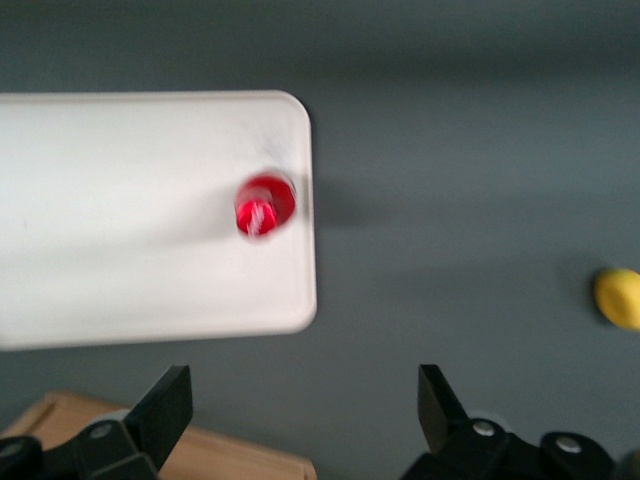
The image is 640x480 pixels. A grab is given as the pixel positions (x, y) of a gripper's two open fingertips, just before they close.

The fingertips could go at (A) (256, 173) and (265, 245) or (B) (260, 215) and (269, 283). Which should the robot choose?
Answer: A

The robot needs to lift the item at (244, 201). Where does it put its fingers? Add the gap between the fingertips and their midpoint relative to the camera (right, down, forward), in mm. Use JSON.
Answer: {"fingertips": [[250, 173], [274, 243]], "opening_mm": 54, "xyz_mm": [-45, -23, 282]}

